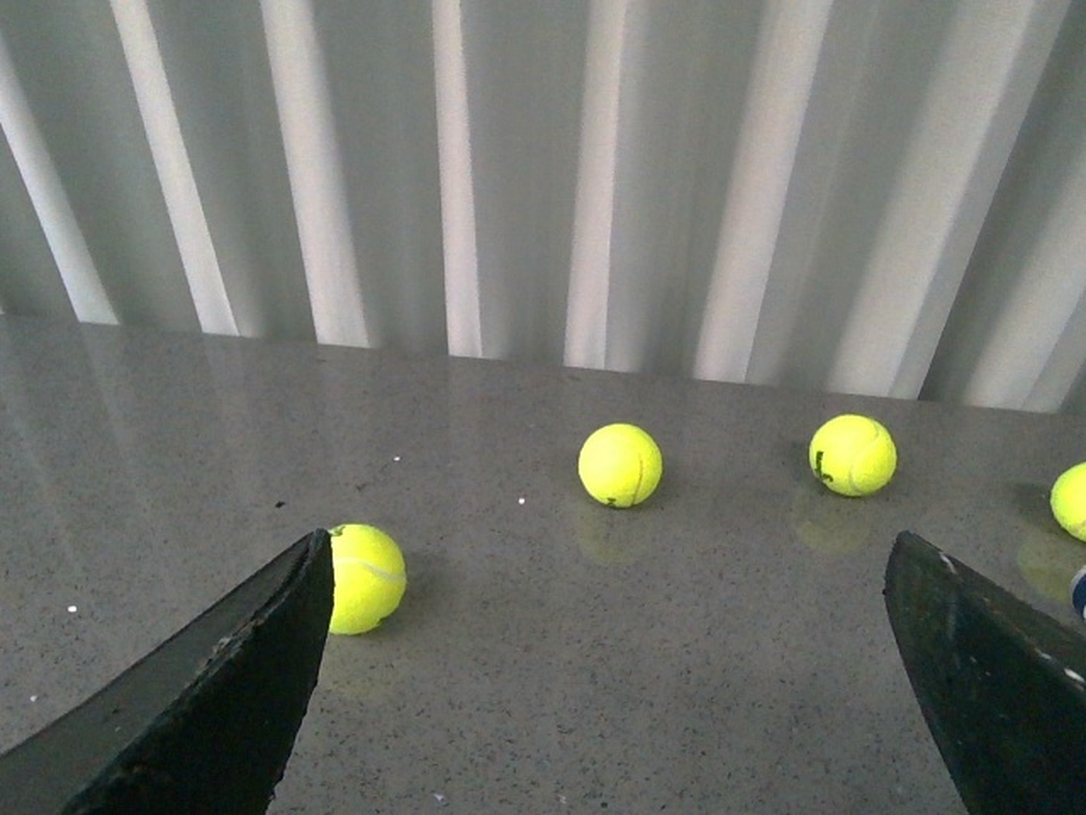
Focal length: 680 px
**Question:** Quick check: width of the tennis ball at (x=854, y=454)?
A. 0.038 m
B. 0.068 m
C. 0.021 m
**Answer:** B. 0.068 m

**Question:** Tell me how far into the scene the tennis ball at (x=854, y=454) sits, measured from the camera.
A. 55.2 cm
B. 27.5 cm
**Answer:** A. 55.2 cm

